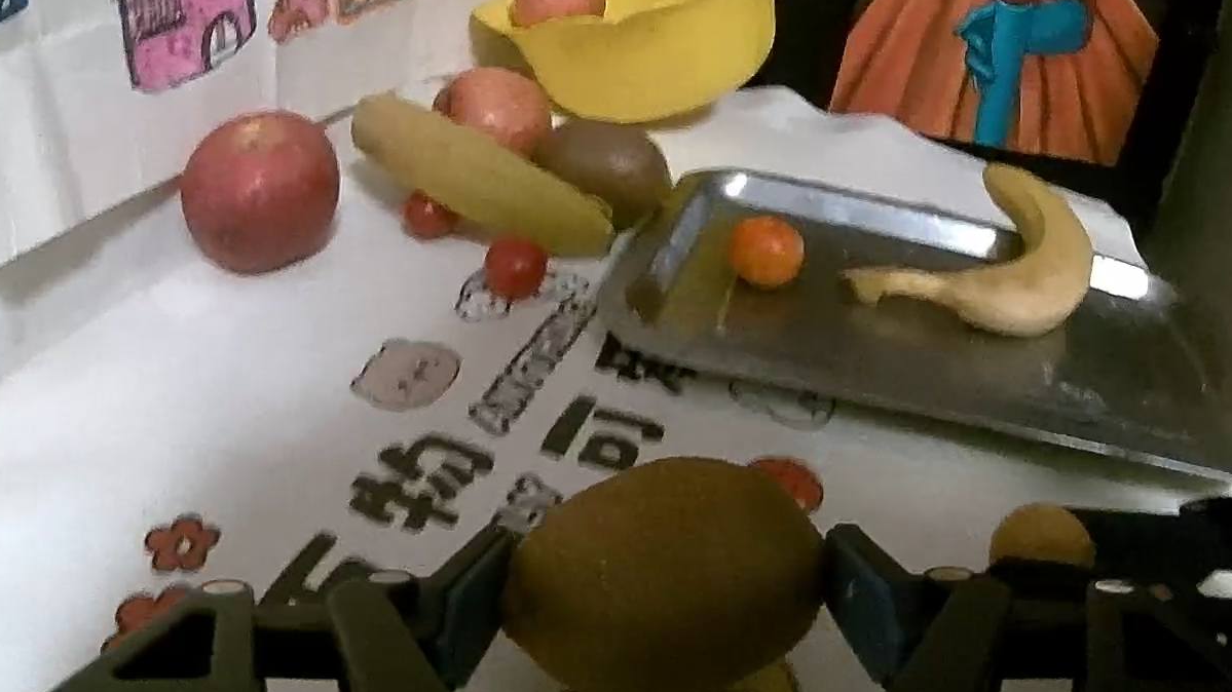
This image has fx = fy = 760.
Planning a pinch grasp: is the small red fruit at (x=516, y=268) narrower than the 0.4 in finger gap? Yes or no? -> no
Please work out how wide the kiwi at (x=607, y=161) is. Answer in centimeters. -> 5.7 cm
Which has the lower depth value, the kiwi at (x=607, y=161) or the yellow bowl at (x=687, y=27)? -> the kiwi
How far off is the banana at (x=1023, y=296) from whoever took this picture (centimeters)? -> 31.1 cm
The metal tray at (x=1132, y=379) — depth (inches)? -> 12.1 in
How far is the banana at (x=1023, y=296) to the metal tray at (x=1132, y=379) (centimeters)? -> 6.9 cm
